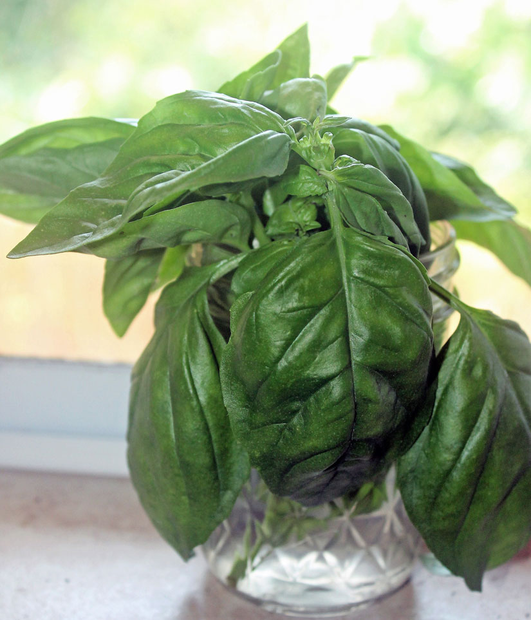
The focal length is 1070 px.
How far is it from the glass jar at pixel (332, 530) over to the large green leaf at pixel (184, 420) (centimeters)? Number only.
7.3

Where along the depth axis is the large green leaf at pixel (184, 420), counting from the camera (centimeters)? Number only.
31.1

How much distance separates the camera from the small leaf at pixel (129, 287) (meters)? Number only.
0.352

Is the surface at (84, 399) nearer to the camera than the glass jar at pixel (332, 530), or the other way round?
glass jar at pixel (332, 530)

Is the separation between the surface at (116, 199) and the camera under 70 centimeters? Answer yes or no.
Yes

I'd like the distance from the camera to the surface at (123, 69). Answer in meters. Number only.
0.449

